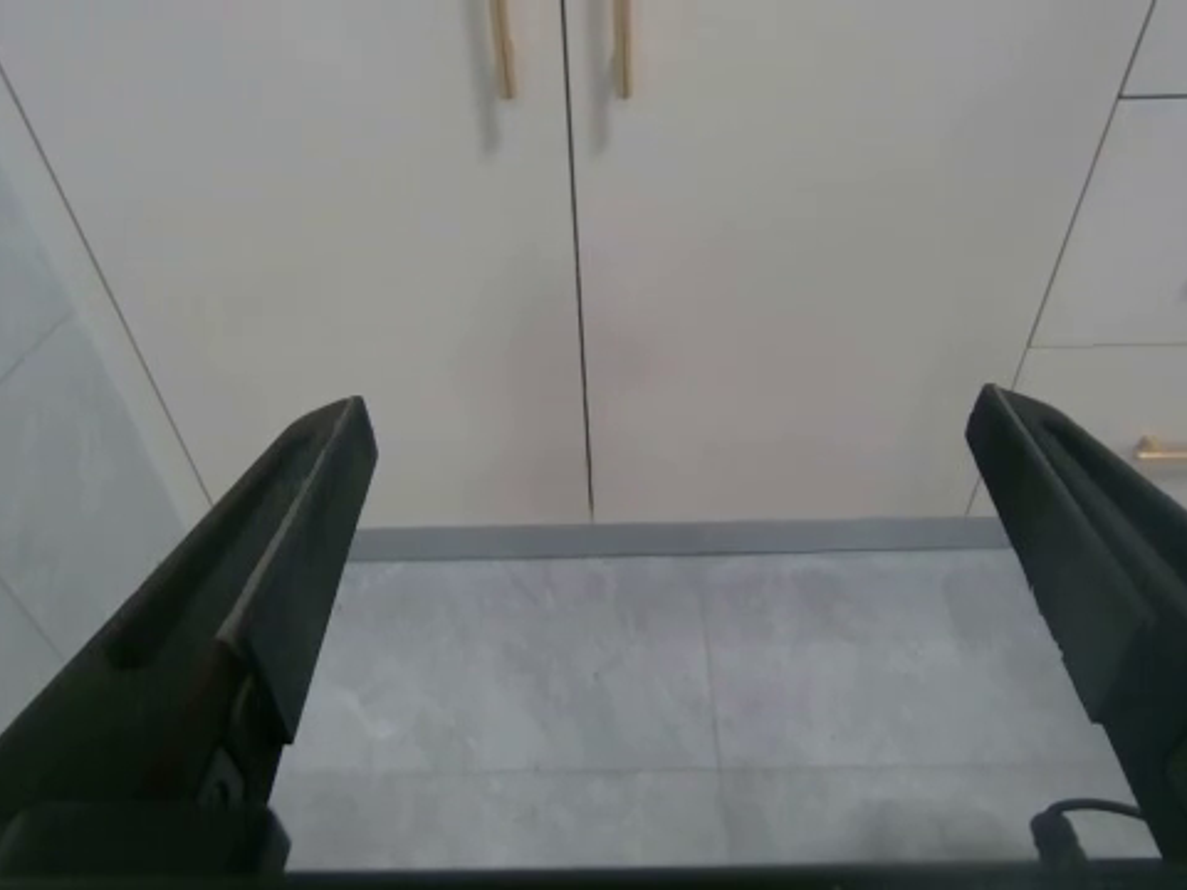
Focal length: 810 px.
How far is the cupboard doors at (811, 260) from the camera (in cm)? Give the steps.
True size: about 41.8 cm
Edge pixels: (582, 260), (1054, 260)
Apparent size = 1054 - 582 = 472 px
Distance = focal length * true size / apparent size = 810 * 41.8 / 472 = 71.7 cm
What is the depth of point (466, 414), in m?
0.81
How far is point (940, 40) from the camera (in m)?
0.59
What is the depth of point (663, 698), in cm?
89.4
